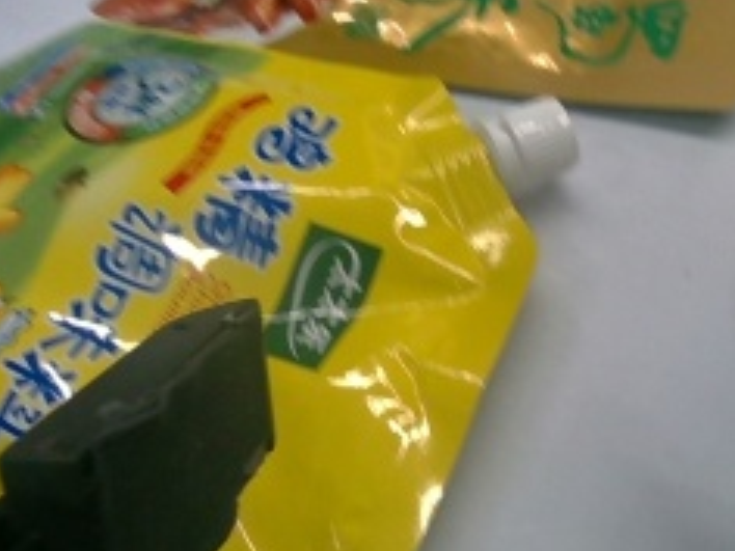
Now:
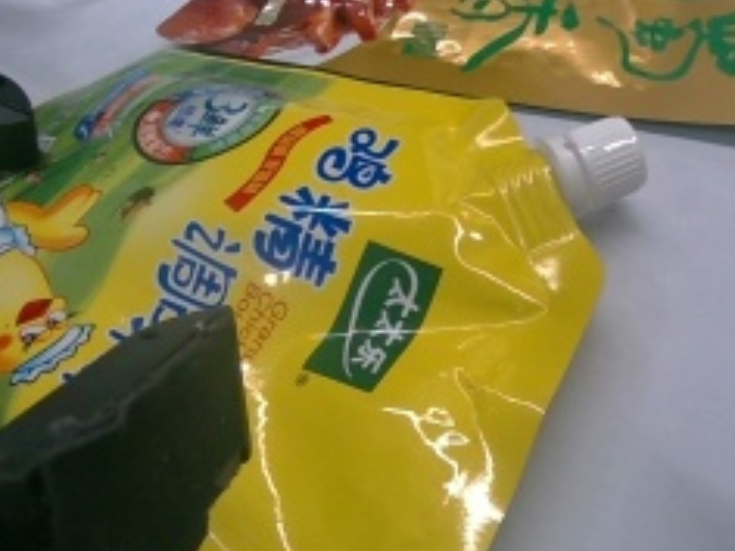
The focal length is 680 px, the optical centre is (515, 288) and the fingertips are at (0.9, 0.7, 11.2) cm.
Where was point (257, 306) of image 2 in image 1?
[201, 288]
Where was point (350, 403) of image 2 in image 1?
[296, 381]
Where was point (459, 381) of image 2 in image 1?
[400, 357]
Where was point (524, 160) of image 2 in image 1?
[461, 140]
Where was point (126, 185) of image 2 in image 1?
[57, 166]
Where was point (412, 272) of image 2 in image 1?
[354, 252]
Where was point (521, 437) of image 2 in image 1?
[461, 410]
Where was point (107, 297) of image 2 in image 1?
[44, 281]
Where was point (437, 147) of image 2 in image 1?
[375, 127]
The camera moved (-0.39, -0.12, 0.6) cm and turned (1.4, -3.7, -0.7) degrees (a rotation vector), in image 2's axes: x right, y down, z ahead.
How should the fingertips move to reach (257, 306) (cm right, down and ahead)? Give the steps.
Same point in image 1: (201, 288)
Lens distortion: small
Without the rotation = (201, 288) rotated by (-1.4, 3.7, 0.7) degrees = (253, 301)
Disparity in y = 301 - 306 = -5 px, too small to triangulate
Depth by eye ≈ 15.2 cm
Right of the camera = (x - centre x) × depth / focal length = (257 - 515) × 15.2 / 680 = -5.8 cm
Down from the camera = (y - centre y) × depth / focal length = (306 - 288) × 15.2 / 680 = 0.4 cm
From the fingertips = (right, down, depth) - fingertips = (-5.8, 0.4, 15.2) - (0.9, 0.7, 11.2) = (-6.7, -0.3, 4.0) cm
If I closed now, would that point be between the fingertips? no
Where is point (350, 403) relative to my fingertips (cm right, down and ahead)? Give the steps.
Same point in image 1: (296, 381)
Lens distortion: small
Without the rotation = (296, 381) rotated by (-1.4, 3.7, 0.7) degrees = (342, 394)
Disparity in y = 394 - 403 = -9 px, too small to triangulate
Depth by eye ≈ 13.9 cm
Right of the camera = (x - centre x) × depth / focal length = (350 - 515) × 13.9 / 680 = -3.4 cm
Down from the camera = (y - centre y) × depth / focal length = (403 - 288) × 13.9 / 680 = 2.4 cm
From the fingertips = (right, down, depth) - fingertips = (-3.4, 2.4, 13.9) - (0.9, 0.7, 11.2) = (-4.3, 1.7, 2.7) cm
If I closed now, would that point be between the fingertips? no
